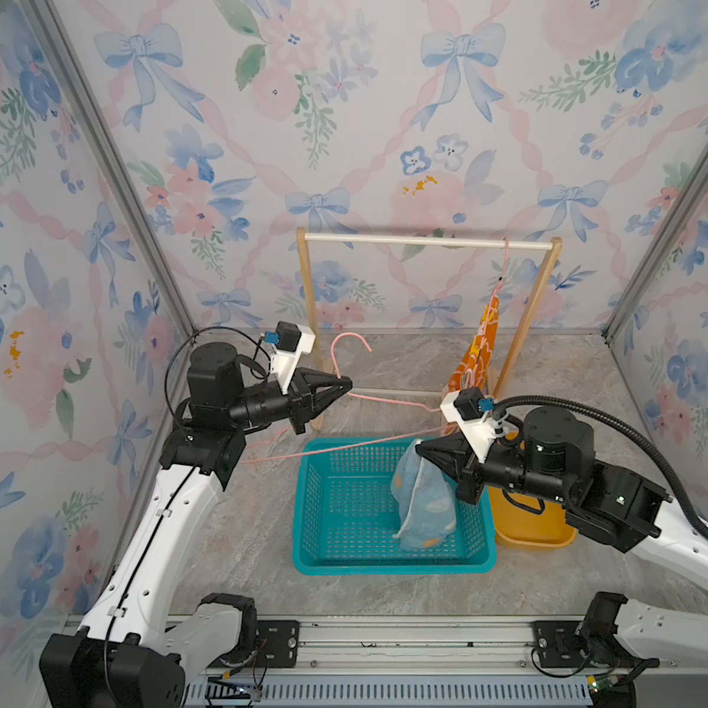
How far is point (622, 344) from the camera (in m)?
1.234
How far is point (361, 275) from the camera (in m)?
1.134
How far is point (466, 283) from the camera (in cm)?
114.4
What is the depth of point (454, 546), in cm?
87.1
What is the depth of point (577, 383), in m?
1.126
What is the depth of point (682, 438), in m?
0.992
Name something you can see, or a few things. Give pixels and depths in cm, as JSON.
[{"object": "wooden hanger rack", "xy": [307, 260], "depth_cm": 78.0}]
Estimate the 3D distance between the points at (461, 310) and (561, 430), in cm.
77.7
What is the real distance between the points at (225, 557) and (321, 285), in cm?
67.9
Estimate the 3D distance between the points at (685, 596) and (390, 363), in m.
0.776
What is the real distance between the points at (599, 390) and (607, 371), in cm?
7.5
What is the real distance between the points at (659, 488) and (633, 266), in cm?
81.7
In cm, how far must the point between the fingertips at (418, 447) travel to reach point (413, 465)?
3.8
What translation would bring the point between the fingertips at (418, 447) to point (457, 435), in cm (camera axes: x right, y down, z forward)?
5.0, -2.2, -3.8
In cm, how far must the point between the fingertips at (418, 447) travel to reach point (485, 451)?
10.6
